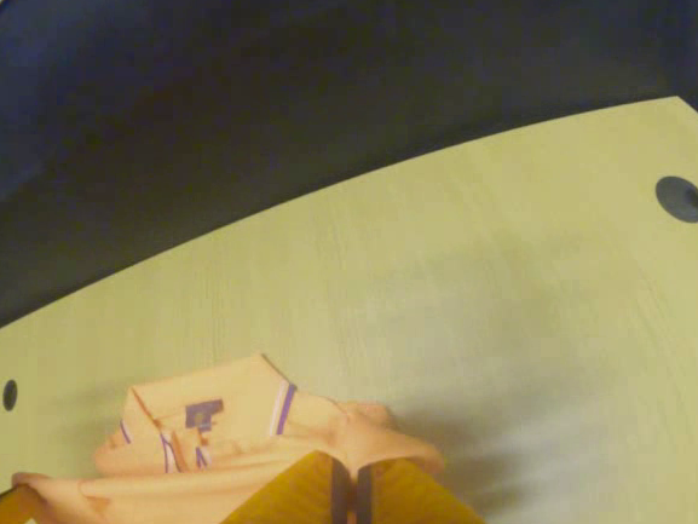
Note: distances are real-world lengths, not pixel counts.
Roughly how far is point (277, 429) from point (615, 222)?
1.116ft

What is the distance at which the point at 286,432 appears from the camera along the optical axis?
10.28 inches

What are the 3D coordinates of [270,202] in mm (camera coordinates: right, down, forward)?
(-83, -72, 402)

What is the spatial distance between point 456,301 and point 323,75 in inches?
9.18

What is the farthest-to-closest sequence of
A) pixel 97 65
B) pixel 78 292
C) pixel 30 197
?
pixel 78 292 → pixel 30 197 → pixel 97 65

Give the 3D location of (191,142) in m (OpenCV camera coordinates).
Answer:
(-0.139, -0.122, 0.310)

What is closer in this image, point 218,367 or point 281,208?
point 218,367

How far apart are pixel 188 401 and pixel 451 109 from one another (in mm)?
390

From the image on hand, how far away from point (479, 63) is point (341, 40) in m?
0.13

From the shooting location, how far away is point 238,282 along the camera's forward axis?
0.36m

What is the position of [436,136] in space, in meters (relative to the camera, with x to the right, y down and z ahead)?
(0.088, -0.145, 0.367)

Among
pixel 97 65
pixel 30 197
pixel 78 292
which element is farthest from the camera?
pixel 78 292

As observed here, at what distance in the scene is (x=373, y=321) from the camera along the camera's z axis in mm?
301

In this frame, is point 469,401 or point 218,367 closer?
point 469,401

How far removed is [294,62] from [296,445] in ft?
1.08

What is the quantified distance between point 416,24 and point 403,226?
0.664 ft

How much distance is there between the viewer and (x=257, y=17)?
0.23m

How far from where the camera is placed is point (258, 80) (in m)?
0.28

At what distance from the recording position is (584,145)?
0.33 meters

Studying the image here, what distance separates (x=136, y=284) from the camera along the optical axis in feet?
1.33

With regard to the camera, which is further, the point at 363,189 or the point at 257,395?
the point at 363,189

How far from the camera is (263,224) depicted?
399mm

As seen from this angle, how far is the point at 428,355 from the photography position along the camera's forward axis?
0.889 ft
